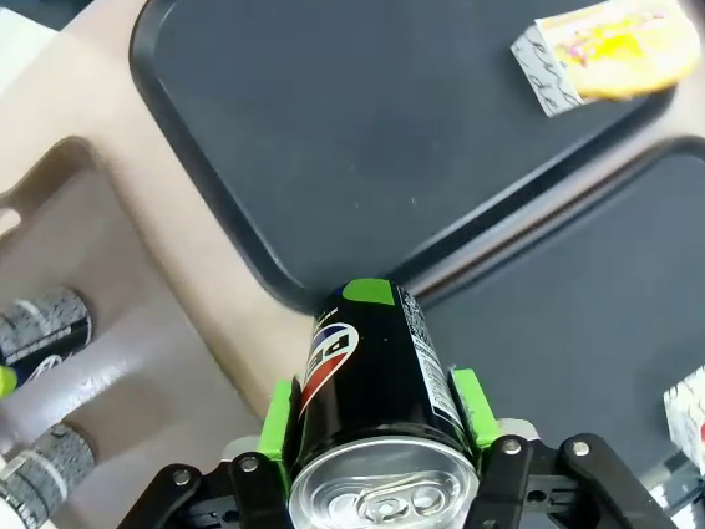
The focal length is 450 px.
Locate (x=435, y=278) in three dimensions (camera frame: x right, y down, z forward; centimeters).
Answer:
(5.3, 0.9, 28.8)

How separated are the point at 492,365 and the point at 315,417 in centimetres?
20.9

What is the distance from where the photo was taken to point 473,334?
0.962 feet

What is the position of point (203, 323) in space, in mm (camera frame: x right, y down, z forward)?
(-104, 41, 303)

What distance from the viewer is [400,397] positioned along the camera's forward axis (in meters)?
0.115

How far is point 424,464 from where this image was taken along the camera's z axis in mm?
100

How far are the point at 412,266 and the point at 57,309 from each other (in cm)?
24.3

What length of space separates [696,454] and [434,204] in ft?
0.937

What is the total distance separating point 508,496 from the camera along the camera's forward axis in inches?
3.27

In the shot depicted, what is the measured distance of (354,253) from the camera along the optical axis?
288 millimetres

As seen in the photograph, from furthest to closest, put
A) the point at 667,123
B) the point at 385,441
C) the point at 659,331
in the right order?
the point at 659,331
the point at 667,123
the point at 385,441

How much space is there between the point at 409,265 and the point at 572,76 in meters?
0.152

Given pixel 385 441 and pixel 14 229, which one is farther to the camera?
pixel 14 229

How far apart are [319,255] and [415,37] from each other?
6.08 inches

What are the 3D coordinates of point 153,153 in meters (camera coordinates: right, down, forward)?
(-0.136, -0.076, 0.284)

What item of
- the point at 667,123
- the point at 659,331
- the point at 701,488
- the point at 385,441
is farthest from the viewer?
the point at 701,488

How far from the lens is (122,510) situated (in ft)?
1.107

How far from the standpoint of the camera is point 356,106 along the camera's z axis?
0.893 feet

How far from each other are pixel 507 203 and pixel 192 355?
0.238 metres

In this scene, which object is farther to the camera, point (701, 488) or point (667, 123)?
point (701, 488)

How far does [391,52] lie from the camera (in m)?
0.265

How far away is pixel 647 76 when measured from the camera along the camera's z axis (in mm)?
176
